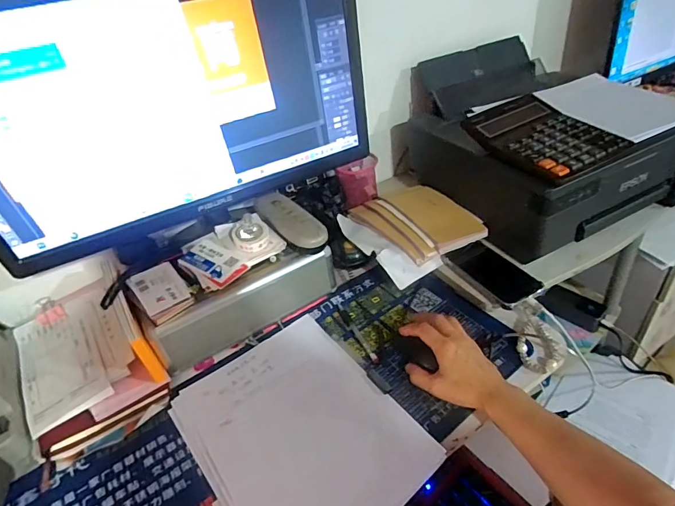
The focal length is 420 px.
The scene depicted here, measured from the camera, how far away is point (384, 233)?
0.72 m

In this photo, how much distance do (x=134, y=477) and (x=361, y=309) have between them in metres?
0.36

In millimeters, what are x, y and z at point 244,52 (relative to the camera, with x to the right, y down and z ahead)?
(-113, -248, 527)

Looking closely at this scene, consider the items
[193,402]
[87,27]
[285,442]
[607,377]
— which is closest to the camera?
[87,27]

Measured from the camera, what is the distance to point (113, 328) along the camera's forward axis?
63.6 cm

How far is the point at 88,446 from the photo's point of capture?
545mm

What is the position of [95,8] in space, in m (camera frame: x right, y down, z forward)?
(-0.242, -0.247, 0.440)

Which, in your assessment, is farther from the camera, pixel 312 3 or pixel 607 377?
pixel 607 377

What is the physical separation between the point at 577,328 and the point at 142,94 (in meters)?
0.96

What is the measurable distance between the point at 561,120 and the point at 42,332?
86.2 centimetres

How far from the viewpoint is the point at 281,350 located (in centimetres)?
62.6

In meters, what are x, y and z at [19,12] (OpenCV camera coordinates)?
(-0.300, -0.228, 0.418)

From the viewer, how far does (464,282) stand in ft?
2.08

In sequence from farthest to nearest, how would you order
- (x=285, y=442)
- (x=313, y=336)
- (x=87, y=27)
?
1. (x=313, y=336)
2. (x=285, y=442)
3. (x=87, y=27)

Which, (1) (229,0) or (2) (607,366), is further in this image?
(2) (607,366)

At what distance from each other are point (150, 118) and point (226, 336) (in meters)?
0.31

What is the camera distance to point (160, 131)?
0.53 m

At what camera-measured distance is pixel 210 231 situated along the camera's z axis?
685mm

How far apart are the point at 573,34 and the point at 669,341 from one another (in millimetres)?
1009

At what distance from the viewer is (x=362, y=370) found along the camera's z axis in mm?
568

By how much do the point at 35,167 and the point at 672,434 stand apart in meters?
1.14

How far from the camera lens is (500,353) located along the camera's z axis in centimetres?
54.9

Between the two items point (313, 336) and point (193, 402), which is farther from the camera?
point (313, 336)
